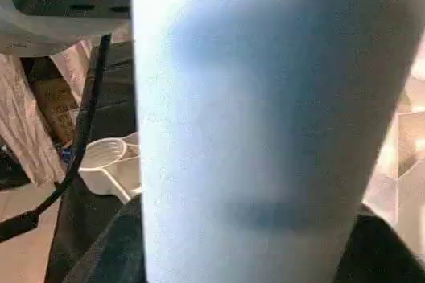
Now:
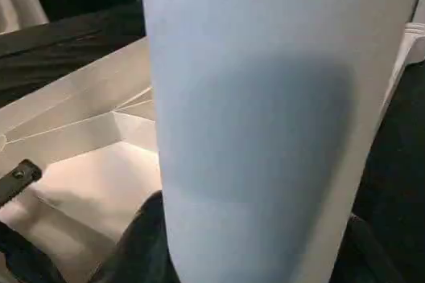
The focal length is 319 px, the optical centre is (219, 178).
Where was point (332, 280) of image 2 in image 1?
on the gripper
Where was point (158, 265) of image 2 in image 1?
on the gripper
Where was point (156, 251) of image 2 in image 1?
on the gripper
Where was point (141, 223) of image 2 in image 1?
on the gripper
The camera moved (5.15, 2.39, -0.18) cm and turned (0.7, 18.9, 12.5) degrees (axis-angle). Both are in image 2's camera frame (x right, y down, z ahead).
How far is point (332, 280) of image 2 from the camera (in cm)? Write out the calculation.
Same point in image 1: it moves with the camera, so can't triangulate
Depth by eye: about 7.3 cm
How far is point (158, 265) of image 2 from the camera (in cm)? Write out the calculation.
Same point in image 1: it moves with the camera, so can't triangulate
Depth by eye: about 6.6 cm
